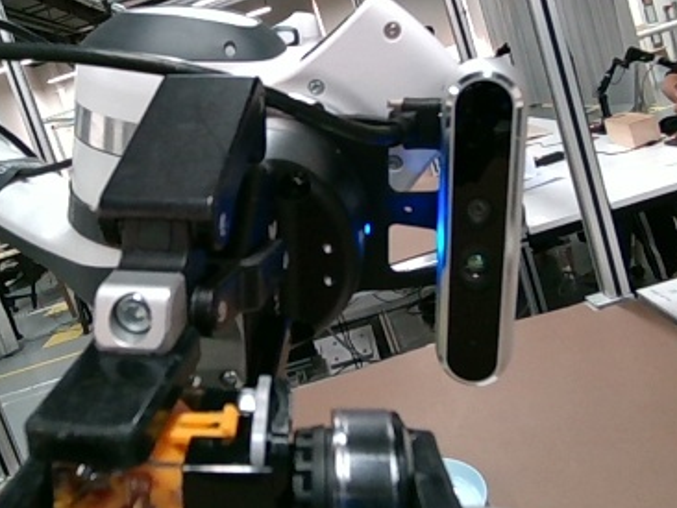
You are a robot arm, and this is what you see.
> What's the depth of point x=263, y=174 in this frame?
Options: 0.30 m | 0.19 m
0.19 m
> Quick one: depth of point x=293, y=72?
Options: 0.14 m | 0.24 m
0.24 m
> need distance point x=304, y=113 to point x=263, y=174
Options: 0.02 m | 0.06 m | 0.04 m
0.04 m
